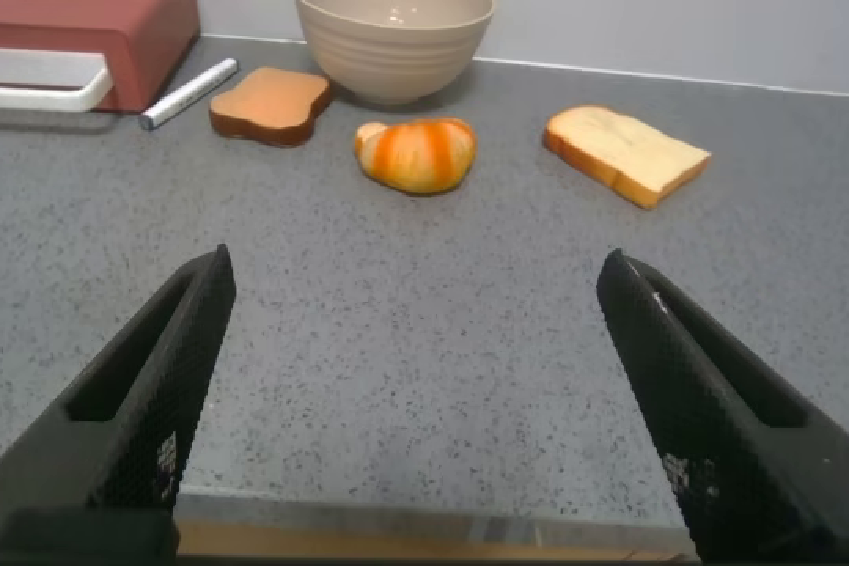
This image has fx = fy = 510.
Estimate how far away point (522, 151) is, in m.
0.490
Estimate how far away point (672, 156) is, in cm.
46.3
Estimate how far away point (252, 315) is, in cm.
32.7
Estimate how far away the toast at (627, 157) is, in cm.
45.5
